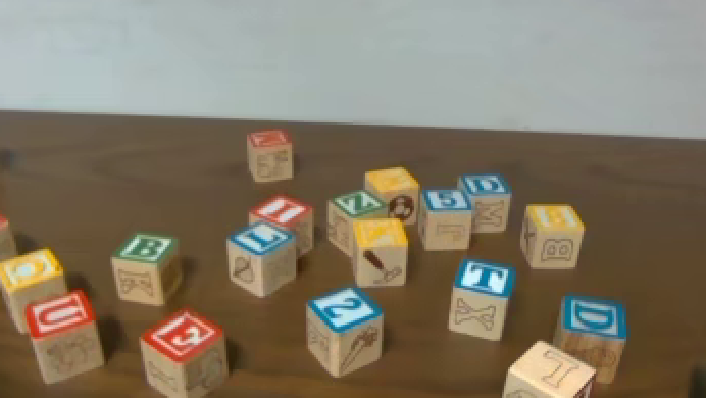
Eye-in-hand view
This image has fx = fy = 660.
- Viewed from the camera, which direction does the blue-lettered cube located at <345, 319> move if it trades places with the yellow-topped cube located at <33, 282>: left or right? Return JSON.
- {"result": "left"}
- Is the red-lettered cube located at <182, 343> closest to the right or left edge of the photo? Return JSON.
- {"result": "left"}
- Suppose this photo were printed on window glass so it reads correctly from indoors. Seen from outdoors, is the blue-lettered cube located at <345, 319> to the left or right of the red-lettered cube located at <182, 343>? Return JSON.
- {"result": "left"}
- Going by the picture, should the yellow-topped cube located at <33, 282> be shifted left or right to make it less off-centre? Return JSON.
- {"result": "right"}
